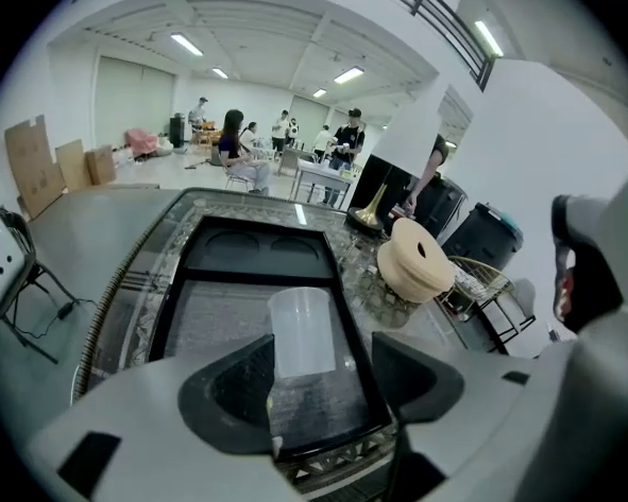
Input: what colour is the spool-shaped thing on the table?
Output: light beige
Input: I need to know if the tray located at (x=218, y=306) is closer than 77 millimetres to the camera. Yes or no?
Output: No.
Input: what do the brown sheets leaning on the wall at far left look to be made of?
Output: They look like cardboard.
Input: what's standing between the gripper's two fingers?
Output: a translucent white cup
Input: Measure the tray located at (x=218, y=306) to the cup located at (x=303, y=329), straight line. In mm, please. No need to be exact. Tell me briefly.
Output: Approximately 112 millimetres.
